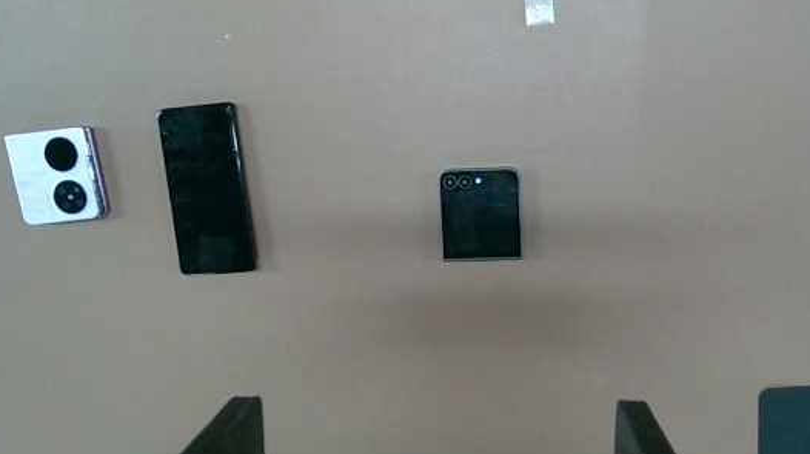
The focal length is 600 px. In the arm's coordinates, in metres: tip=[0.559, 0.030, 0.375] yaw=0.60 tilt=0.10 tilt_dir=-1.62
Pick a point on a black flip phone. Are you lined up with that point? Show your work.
Black flip phone: at (479, 214)
Where the gripper would land: (494, 186)
Offset right in the image ~ -0.014 m
Offset up in the image ~ -0.026 m
Image right, in the arm's axes = (cos(yaw), sin(yaw)) = (cos(0.60), sin(0.60)) = (0.825, 0.565)
Image up, in the arm's axes = (-sin(yaw), cos(yaw)) = (-0.565, 0.825)
Move = offset right * image right + offset up * image up = -0.014 * (0.825, 0.565) + (-0.026) * (-0.565, 0.825) = (0.003, -0.029) m
New position = tip + move = (0.559, 0.030) + (0.003, -0.029) = (0.562, 0.001) m
Distance to move = sqrt(0.003**2 + (-0.029)**2) = 0.029 m
Lined up (within 0.02 m)? 0.029 >= 0.02, so no
